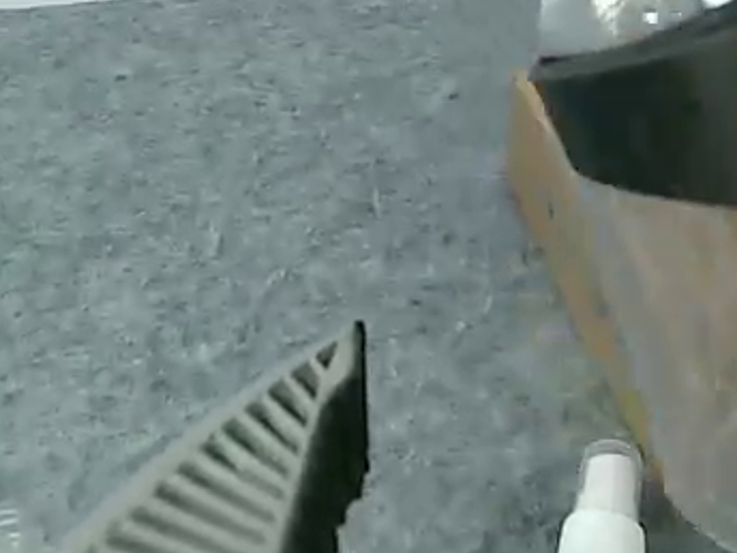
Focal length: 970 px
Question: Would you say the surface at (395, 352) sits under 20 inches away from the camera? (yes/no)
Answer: Yes.

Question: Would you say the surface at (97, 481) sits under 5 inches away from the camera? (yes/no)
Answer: No.

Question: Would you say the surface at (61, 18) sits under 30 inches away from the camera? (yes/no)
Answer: Yes.

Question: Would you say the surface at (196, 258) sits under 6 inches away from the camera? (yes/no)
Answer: No.

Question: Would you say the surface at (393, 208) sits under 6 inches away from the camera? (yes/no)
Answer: No.

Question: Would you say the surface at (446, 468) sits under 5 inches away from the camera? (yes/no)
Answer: No.

